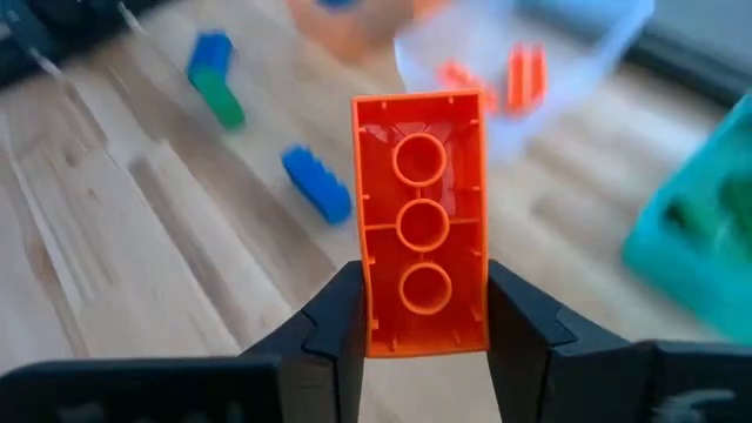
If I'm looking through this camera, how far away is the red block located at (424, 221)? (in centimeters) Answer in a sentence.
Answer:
The red block located at (424, 221) has a depth from the camera of 9.6 centimeters.
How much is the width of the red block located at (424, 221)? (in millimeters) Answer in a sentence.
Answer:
To fit around the red block located at (424, 221), the fingers should spread 31 millimeters.
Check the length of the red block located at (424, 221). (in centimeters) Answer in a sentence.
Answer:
The length of the red block located at (424, 221) is about 6.3 centimeters.
